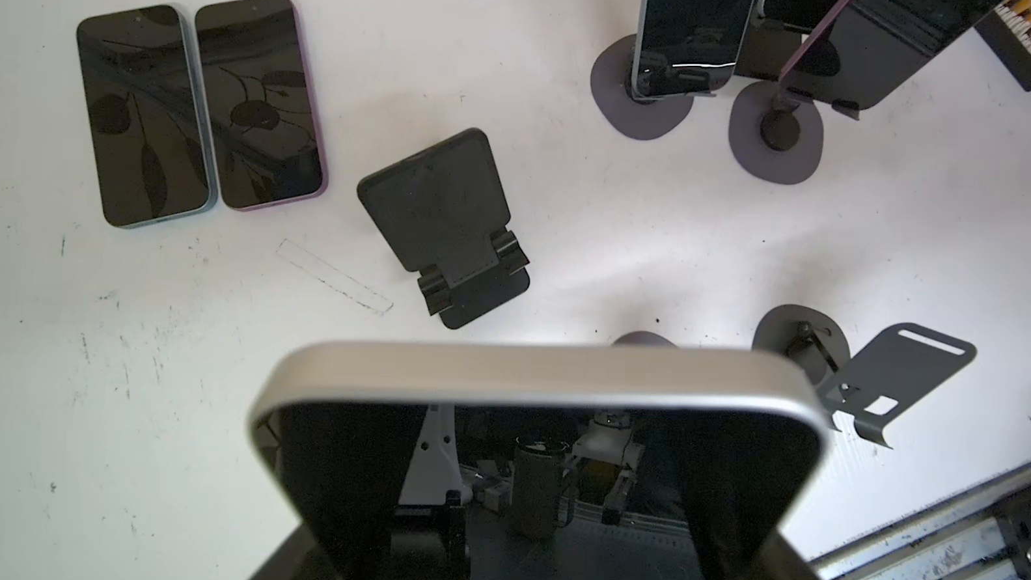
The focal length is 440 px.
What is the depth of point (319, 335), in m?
0.309
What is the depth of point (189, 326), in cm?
30.1
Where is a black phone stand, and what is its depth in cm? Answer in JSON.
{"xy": [435, 202], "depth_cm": 22.9}
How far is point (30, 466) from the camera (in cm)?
28.1
